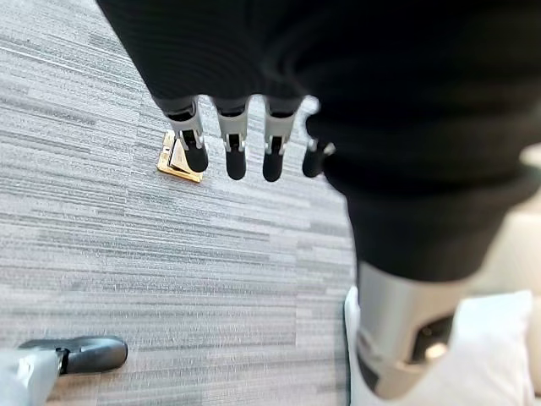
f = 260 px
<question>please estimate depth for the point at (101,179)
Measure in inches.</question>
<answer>20.5 in</answer>
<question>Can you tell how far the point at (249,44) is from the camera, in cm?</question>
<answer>6.3 cm</answer>
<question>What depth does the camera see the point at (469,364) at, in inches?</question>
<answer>21.0 in</answer>
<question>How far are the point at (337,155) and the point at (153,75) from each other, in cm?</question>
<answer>6.8 cm</answer>
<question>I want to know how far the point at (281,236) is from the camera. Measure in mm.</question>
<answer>679 mm</answer>
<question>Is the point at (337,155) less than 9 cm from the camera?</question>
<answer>yes</answer>
